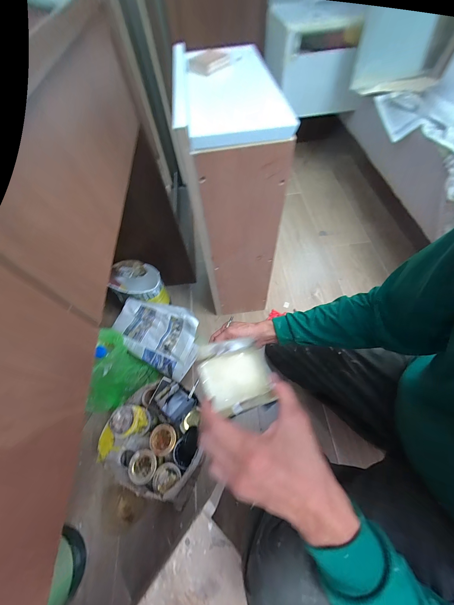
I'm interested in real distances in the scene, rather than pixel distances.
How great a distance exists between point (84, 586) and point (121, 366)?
18.91 inches

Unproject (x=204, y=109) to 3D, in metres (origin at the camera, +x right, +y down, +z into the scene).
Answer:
(-0.057, -0.478, 0.562)

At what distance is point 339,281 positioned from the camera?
34.97 inches

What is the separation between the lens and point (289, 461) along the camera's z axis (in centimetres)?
19.2

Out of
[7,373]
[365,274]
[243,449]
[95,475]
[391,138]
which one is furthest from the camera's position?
[365,274]

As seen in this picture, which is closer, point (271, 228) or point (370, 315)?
point (370, 315)

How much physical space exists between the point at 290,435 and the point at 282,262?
30.73 inches

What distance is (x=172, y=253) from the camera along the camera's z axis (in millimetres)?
828

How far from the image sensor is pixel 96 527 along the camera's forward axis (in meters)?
0.567

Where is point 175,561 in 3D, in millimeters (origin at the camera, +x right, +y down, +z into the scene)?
(-74, 372, 325)

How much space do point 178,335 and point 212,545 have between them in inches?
18.02

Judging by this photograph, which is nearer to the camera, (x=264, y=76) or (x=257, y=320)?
(x=264, y=76)

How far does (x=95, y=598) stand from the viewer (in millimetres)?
510

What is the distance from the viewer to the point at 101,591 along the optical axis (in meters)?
0.517

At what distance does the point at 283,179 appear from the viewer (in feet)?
1.353

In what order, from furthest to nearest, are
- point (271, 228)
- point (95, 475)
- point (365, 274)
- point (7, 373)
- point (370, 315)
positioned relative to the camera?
point (365, 274), point (95, 475), point (271, 228), point (370, 315), point (7, 373)

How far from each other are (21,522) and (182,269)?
81.1cm

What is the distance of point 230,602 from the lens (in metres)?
0.303

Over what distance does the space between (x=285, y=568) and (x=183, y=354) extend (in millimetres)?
497

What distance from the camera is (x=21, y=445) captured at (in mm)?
139

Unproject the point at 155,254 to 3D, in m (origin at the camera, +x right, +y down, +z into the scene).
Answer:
(-0.260, -0.177, 0.832)

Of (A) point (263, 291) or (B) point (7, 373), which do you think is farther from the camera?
(A) point (263, 291)

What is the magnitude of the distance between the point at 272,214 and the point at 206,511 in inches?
21.84
